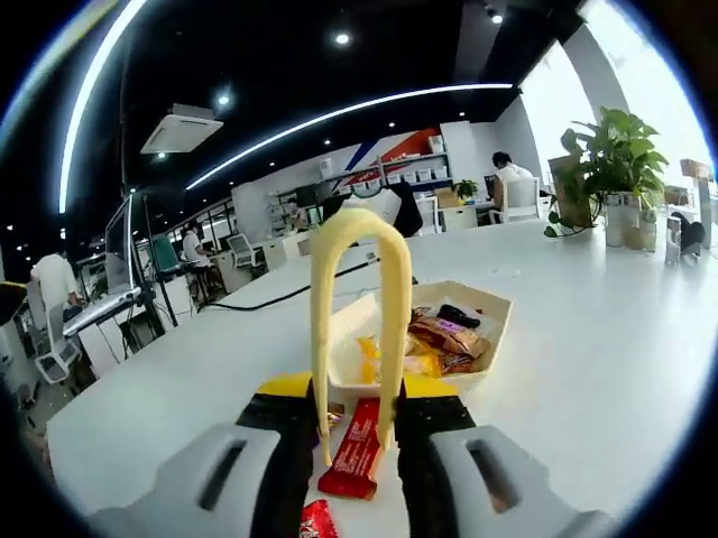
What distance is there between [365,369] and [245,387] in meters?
0.14

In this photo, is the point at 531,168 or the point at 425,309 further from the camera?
the point at 531,168

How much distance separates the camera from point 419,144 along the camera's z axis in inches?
175.85

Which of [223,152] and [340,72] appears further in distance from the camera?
[223,152]

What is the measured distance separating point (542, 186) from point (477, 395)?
13.228 ft

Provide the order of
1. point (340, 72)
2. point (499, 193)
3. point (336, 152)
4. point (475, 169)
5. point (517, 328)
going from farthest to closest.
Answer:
1. point (336, 152)
2. point (475, 169)
3. point (340, 72)
4. point (499, 193)
5. point (517, 328)

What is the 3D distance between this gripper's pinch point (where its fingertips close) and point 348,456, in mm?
65

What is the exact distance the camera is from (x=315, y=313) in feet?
0.18

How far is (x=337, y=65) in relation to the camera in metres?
2.19

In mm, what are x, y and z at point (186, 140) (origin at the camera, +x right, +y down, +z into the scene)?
(-2299, -1725, 2234)

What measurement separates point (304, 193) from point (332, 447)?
13.070 feet

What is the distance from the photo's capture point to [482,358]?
17.1 cm

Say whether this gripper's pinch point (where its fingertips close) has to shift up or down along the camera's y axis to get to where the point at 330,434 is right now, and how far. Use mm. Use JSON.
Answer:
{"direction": "down", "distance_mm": 69}

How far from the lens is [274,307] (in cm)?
46.3

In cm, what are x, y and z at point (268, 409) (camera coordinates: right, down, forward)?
(-3.1, 4.9, 6.7)

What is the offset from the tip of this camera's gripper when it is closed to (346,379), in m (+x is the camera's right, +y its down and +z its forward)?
(-0.020, 0.038, 0.055)

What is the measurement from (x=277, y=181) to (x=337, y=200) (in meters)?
4.95

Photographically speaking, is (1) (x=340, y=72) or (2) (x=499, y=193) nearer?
(2) (x=499, y=193)

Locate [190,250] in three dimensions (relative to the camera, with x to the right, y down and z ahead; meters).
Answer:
(-2.856, -0.297, 3.326)

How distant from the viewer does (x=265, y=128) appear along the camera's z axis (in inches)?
134.40

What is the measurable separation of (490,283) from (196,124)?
3.28 m

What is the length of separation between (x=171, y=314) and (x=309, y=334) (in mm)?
1638

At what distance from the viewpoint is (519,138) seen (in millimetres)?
2941

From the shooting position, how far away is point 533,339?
18.1 cm

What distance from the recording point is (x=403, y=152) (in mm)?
4624

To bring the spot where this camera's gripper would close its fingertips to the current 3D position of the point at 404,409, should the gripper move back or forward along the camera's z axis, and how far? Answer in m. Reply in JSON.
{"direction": "back", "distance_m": 0.055}

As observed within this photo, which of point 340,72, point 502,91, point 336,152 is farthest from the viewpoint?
point 336,152
